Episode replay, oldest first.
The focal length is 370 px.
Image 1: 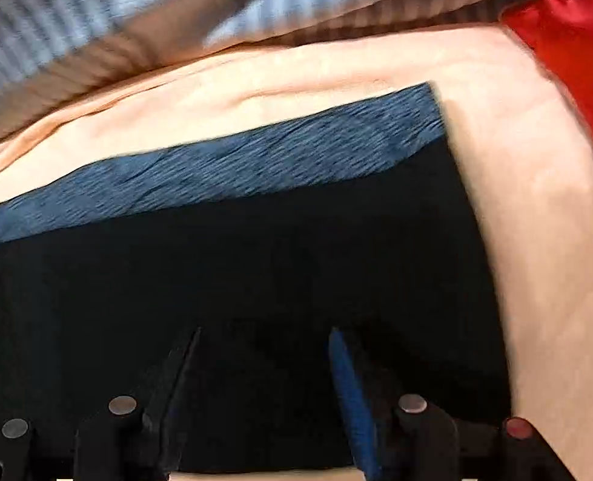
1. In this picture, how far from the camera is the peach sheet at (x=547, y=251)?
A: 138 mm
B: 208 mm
A
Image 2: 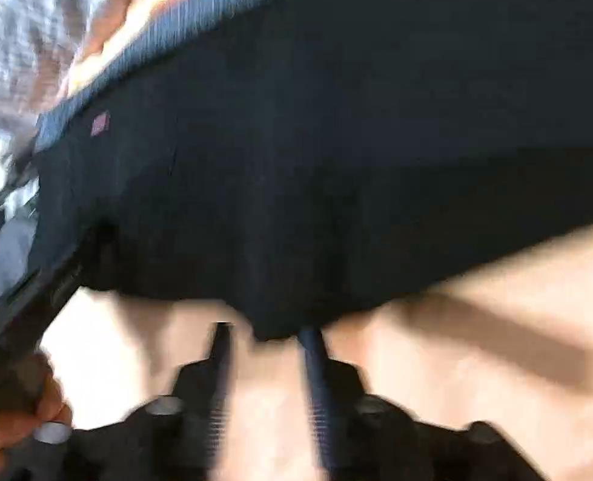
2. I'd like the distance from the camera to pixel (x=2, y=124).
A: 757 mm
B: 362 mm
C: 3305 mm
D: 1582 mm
B
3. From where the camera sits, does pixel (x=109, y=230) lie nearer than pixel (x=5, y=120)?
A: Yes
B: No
A
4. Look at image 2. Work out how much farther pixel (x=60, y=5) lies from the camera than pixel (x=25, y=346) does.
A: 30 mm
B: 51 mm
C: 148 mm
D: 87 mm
B
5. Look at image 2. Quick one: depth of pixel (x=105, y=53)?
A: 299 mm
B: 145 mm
A
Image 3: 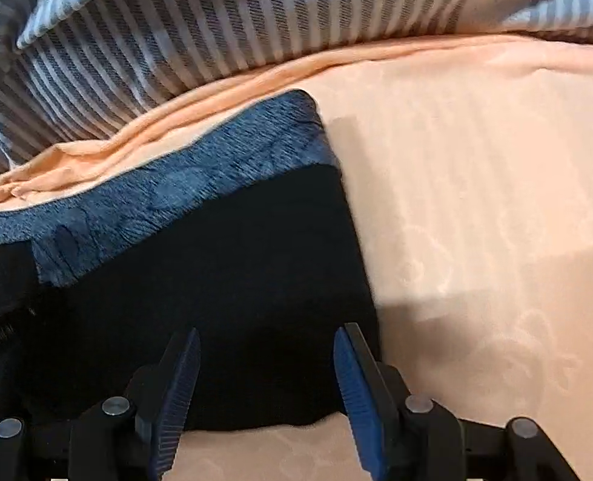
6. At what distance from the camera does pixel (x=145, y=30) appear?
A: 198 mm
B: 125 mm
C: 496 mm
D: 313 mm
A
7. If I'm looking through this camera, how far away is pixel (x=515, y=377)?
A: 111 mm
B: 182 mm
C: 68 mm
B
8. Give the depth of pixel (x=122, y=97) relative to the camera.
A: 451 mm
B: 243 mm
B
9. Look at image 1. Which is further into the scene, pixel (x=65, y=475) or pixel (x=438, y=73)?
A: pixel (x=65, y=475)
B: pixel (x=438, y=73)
B
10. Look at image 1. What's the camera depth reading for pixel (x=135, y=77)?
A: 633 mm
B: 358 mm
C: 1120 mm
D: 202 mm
D
